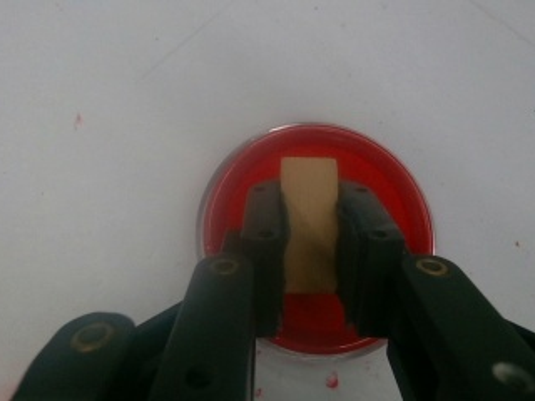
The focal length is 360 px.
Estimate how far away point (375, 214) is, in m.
0.08
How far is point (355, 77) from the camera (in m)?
0.15
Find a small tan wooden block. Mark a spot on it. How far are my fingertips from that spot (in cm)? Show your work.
Where the fingertips would meet: at (305, 228), depth ≈ 11.2 cm
Small tan wooden block: at (308, 172), depth ≈ 9.5 cm
Forward = object depth - fingertip depth = 9.5 - 11.2 = -1.7 cm
Right of the fingertips ≈ -0.1 cm
Down from the fingertips ≈ -1.6 cm
Distance = √(forward² + right² + down²) = √((-1.7)² + (-0.1)² + (-1.6)²) = 2.3 cm
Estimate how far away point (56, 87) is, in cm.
13.8
